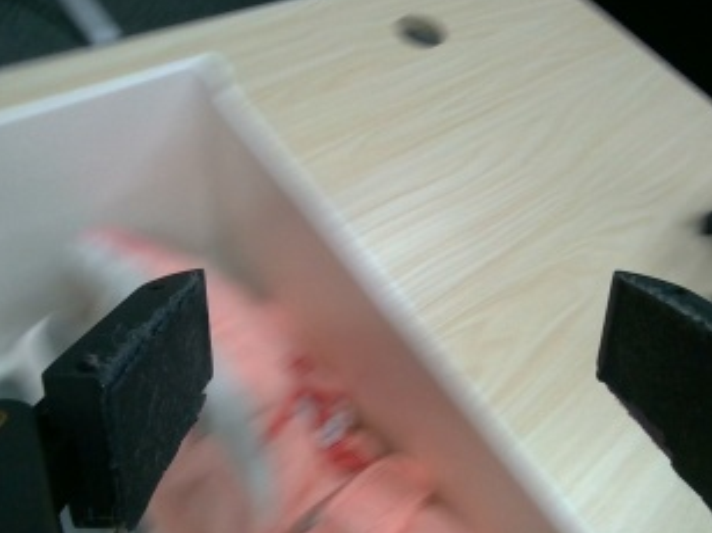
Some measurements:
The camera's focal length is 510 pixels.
Depth-wise, which is further back, the spot at pixel (175, 397) or the spot at pixel (557, 457)?
spot at pixel (557, 457)
Between the spot at pixel (309, 142) and the spot at pixel (42, 147), what's closest to the camera?
spot at pixel (42, 147)
From the camera's point of view, which is nearer: the spot at pixel (590, 154) or the spot at pixel (140, 397)?
spot at pixel (140, 397)
Please give distance of the spot at pixel (620, 207) from the spot at pixel (140, 397). Report lengths in inches. A rough figure will do. Number only.
18
Give me the depth of the spot at pixel (620, 207). Report lengths in inches. A rough figure will do. Number only.
17
Calculate the distance from the spot at pixel (557, 457) to the spot at pixel (42, 147). Report lengths in inches. A rough figure will do. Number only.
13
How far from the spot at pixel (175, 397) is the spot at pixel (590, 154)? Report lengths in inches. A rough figure will do. Number only.
18
